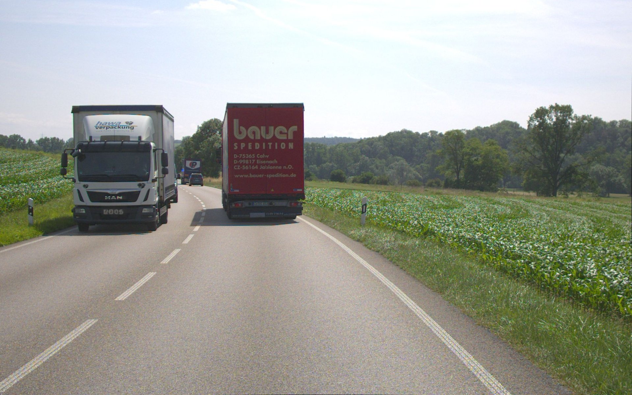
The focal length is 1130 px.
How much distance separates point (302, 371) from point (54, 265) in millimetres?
11219

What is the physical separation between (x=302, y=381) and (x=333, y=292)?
653 centimetres

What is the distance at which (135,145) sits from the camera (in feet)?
105

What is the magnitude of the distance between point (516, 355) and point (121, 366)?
339 cm

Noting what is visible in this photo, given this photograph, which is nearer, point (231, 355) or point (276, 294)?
point (231, 355)

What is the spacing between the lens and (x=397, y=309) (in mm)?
13008

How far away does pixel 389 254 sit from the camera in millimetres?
21963

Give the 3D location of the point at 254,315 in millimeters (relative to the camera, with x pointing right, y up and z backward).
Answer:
(-652, -1336, -12482)

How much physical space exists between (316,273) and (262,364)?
8.86 meters

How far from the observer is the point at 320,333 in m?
11.0

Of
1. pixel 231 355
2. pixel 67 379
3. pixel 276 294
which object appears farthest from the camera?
pixel 276 294

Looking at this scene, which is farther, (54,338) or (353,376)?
(54,338)

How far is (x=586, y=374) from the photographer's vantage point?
8.41 m

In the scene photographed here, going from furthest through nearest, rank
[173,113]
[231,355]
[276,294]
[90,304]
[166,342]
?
[173,113] → [276,294] → [90,304] → [166,342] → [231,355]

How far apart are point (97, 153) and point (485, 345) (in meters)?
24.0

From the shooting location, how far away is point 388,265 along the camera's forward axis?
19.3 meters

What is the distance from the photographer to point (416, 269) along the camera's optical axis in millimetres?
18294

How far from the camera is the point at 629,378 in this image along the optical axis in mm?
8349

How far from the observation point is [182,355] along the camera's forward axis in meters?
9.62

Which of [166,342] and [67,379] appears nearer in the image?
[67,379]

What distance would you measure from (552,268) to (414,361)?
13.1m

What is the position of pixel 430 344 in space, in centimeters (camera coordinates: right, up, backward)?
(106, -137, -1035)

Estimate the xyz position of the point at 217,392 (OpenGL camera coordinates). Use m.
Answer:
(-0.68, -1.40, -8.00)
